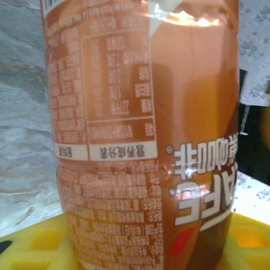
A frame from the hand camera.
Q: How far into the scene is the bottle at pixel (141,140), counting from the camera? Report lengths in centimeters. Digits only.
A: 4.5
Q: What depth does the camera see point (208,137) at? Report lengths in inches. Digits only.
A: 1.9
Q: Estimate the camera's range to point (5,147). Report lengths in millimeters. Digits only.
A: 249
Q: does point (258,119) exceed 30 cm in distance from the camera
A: No.
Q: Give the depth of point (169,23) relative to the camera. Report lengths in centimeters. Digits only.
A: 4.4
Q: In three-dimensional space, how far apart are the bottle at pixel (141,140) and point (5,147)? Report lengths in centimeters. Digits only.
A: 25.1
